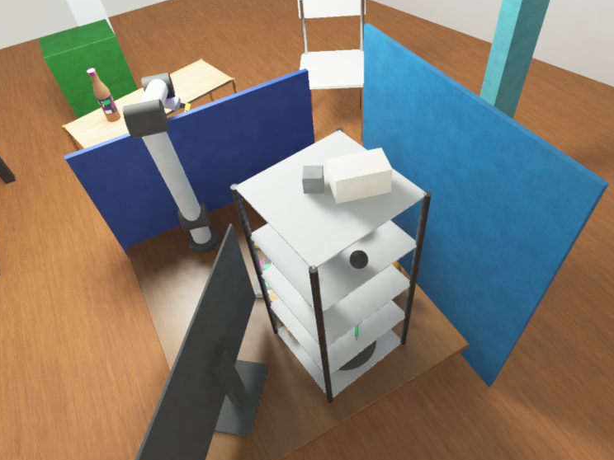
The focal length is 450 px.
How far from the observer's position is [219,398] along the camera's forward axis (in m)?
1.249

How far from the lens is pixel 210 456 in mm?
1270

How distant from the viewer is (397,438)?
188.9cm

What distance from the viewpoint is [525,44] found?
2.100 meters

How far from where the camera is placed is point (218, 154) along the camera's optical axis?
1.716m

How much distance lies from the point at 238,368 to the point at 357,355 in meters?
0.373

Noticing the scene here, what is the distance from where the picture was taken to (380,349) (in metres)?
1.424

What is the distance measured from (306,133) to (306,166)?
945 millimetres

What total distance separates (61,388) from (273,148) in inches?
60.27

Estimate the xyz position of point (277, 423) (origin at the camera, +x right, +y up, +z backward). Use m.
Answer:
(-0.084, -0.559, -1.312)

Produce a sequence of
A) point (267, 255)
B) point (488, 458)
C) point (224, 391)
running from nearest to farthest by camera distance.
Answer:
point (267, 255) → point (224, 391) → point (488, 458)

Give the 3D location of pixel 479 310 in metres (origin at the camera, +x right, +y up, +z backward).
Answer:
(0.683, -0.317, -1.785)

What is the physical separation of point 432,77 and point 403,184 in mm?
656

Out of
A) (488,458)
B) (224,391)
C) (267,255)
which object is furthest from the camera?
(488,458)

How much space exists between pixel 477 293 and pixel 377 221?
1.034m

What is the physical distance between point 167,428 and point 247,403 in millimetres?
420

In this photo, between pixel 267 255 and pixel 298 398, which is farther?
pixel 298 398

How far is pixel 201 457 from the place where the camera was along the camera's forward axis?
1159mm

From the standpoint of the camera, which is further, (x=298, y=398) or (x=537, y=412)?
(x=537, y=412)

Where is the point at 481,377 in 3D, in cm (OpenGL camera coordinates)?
(77.7, -65.5, -201.1)

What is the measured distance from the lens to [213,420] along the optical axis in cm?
121.5

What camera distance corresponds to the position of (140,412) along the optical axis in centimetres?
205.5
